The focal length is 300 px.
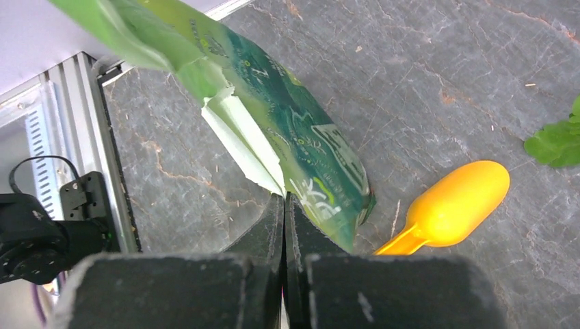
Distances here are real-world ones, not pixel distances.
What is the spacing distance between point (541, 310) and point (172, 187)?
1.456 ft

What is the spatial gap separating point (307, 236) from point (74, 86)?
0.55 metres

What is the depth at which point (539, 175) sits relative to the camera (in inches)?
12.35

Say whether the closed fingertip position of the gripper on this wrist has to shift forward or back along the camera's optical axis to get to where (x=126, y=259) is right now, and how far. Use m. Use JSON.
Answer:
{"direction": "back", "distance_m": 0.115}

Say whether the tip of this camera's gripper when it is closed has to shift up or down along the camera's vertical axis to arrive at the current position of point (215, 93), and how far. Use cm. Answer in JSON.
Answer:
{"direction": "up", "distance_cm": 5.1}

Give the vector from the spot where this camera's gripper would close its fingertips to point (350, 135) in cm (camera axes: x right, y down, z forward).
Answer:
(7.9, -5.5, 21.7)

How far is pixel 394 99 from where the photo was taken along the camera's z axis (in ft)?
1.19

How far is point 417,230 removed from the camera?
0.31 meters

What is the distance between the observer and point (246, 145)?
0.14 m

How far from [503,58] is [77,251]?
0.56 m

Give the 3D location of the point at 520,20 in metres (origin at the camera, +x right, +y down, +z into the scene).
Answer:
(0.276, -0.173, 0.348)

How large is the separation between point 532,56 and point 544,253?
0.22 meters

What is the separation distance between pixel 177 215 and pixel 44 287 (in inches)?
8.90

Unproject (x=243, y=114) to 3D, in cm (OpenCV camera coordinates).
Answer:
(-2.2, -2.4, 14.0)

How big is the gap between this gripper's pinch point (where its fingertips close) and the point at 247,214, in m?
0.24

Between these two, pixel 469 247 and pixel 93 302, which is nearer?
pixel 93 302

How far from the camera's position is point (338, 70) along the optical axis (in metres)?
0.39

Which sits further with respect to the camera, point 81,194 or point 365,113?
point 81,194

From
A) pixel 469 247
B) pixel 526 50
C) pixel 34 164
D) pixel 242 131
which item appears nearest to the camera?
pixel 242 131

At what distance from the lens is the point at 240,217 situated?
37.7 cm

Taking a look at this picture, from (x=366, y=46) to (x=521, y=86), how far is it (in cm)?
18.5

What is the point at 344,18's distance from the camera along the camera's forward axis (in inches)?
15.72

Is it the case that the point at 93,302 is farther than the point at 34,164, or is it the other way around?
the point at 34,164

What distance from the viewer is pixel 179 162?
412 millimetres

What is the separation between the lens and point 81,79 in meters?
0.48

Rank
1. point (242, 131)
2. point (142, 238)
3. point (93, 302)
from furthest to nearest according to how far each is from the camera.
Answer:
point (142, 238) → point (242, 131) → point (93, 302)

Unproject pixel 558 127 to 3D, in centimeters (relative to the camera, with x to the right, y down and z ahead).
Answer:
(29.2, -4.1, 31.7)
